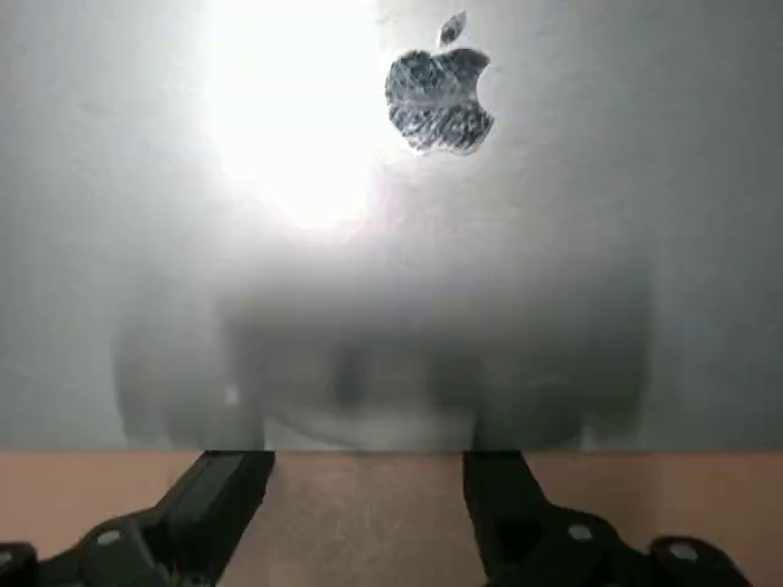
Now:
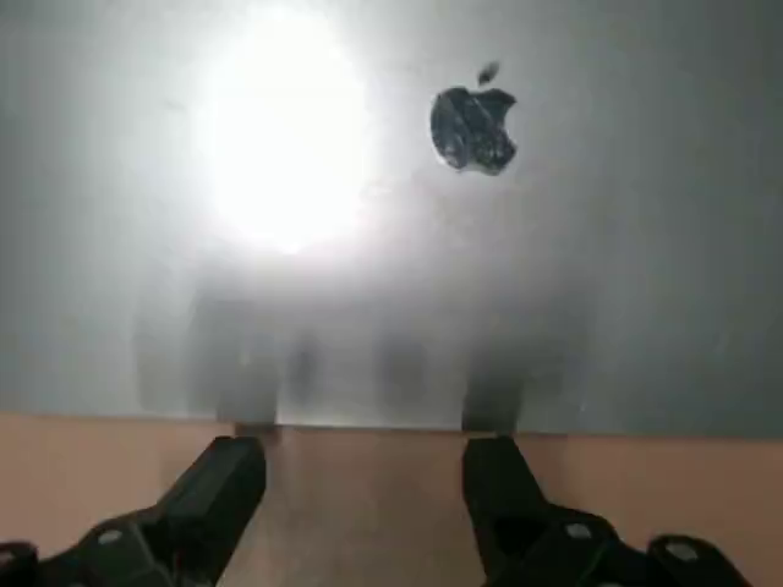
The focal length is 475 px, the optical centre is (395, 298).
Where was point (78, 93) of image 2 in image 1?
out of view
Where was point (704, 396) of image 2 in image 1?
out of view
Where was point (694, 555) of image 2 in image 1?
on the gripper
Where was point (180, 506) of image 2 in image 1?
on the gripper
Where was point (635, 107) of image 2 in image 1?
out of view
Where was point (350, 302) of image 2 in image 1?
out of view
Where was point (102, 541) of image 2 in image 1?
on the gripper
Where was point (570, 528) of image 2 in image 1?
on the gripper
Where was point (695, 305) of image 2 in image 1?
out of view
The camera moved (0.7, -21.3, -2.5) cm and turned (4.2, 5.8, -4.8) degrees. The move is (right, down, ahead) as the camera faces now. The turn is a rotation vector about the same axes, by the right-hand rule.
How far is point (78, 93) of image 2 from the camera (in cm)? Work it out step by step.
In image 1: out of view, so can't triangulate
Estimated depth ≈ 15.3 cm
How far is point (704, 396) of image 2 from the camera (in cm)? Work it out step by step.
In image 1: out of view, so can't triangulate
Estimated depth ≈ 17.6 cm
